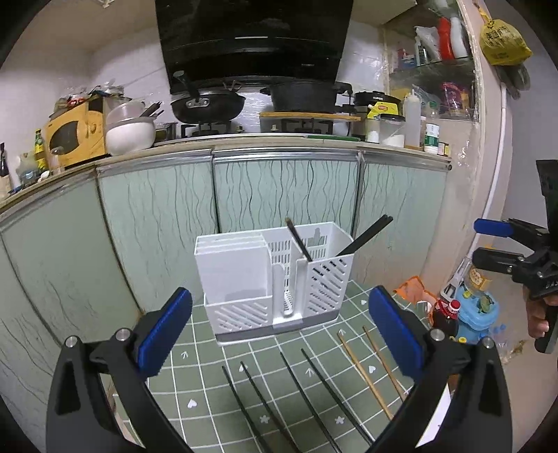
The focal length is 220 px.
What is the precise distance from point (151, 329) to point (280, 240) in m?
0.305

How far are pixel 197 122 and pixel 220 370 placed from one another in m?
0.828

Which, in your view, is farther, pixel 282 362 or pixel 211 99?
pixel 211 99

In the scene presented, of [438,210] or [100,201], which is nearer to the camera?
[100,201]

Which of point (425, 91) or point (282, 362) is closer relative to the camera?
point (282, 362)

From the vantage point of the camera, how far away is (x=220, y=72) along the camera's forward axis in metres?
0.848

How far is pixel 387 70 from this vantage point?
0.904 m

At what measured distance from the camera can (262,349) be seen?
33.4 centimetres

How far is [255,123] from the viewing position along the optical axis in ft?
3.463

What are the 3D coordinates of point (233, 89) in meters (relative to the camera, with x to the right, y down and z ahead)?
(-0.179, -0.558, 0.696)

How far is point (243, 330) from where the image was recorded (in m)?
0.333

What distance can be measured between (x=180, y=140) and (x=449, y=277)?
3.812ft

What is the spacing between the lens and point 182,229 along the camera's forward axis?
0.654 m

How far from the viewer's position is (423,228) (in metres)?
0.742

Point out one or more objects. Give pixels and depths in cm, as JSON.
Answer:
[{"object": "pale cabinet doors", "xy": [286, 195], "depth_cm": 64.5}]

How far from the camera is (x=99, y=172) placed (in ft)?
1.736

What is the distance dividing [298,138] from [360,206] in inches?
11.64

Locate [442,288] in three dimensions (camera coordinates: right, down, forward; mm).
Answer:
(712, 252, 714)
